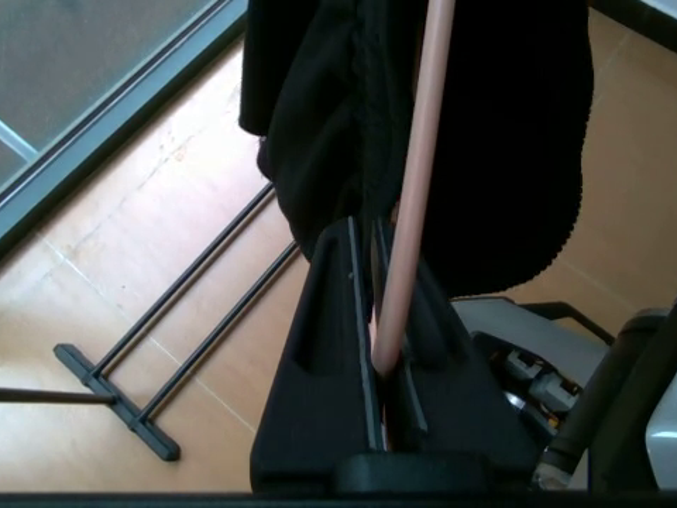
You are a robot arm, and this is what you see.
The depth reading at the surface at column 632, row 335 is 391 mm.
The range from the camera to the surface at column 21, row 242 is 1172 mm.
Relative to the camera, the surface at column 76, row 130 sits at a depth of 1206 mm.
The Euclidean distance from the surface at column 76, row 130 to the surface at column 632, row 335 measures 1314 mm.
